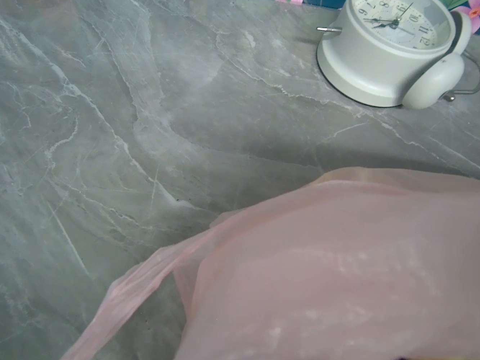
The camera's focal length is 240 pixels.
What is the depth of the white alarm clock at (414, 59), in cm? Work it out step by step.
True span: about 11.8 cm
Edges: (339, 15), (456, 84)
Apparent span = sqrt((456 - 339)^2 + (84 - 15)^2) = 136 px
Distance = focal length * true span / apparent span = 240 * 11.8 / 136 = 20.8 cm
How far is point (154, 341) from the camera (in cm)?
15.8
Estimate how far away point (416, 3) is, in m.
0.24
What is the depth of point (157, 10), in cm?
28.4
